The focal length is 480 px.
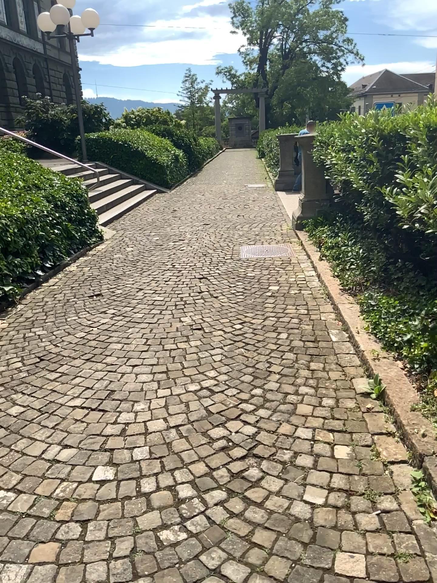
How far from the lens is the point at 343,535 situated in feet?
5.82

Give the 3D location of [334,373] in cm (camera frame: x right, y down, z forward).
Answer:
(72, 54, 299)

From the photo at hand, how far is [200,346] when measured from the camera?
136 inches

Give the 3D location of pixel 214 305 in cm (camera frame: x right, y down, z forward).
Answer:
(-3, 18, 427)

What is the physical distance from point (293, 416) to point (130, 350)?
137 centimetres

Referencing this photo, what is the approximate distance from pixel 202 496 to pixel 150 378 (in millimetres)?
1131

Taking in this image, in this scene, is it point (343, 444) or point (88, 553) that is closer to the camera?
point (88, 553)

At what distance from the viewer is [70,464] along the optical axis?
2.22 metres

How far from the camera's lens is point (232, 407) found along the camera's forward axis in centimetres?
266

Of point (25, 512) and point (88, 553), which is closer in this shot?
point (88, 553)

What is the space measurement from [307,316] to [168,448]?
76.3 inches

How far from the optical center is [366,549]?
1.71 metres

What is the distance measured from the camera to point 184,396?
110 inches

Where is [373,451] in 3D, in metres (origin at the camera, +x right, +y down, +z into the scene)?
(0.72, 0.76, 2.23)

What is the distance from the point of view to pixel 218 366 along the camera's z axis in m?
3.15

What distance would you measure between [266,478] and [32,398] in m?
1.50

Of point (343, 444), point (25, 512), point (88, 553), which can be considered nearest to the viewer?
point (88, 553)

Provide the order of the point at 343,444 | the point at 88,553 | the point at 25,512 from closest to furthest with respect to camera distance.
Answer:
the point at 88,553
the point at 25,512
the point at 343,444

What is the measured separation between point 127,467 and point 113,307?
2.37 metres

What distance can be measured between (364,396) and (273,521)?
1.07 meters

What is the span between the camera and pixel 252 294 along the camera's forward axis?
4.51 meters

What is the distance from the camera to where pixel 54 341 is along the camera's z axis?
3701 mm
